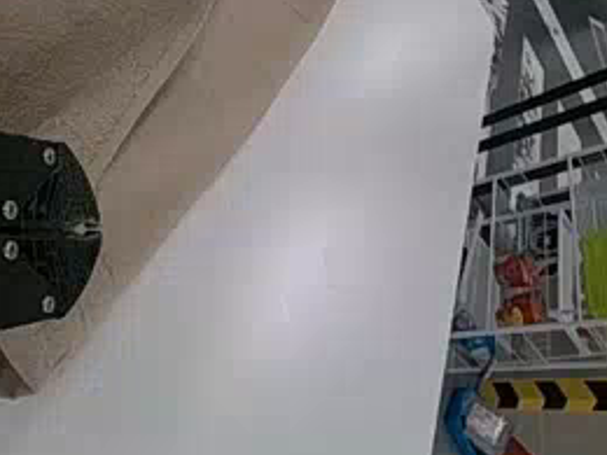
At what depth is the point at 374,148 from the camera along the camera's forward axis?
22.52 inches

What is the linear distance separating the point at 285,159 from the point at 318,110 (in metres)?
0.084

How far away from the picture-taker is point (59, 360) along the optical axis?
0.269 metres

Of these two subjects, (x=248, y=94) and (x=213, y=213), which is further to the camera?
(x=248, y=94)

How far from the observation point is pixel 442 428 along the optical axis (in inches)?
81.09

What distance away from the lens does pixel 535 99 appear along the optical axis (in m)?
2.214

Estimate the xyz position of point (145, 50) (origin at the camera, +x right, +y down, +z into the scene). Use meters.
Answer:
(-0.110, -0.123, 0.344)

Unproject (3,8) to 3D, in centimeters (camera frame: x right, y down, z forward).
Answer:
(-17.4, -12.8, 28.1)

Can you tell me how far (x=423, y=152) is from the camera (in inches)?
25.91

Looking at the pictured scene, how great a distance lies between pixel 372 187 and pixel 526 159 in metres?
3.535

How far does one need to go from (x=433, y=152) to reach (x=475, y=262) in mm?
1763

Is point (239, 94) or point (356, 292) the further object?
point (356, 292)

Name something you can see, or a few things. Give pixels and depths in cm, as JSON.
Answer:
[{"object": "towel", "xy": [117, 64], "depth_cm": 32.7}]

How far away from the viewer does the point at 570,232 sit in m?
2.256

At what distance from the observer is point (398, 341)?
51.7 cm

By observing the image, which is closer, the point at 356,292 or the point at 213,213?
the point at 213,213

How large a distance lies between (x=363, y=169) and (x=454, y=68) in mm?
365

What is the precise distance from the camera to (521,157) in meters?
3.634
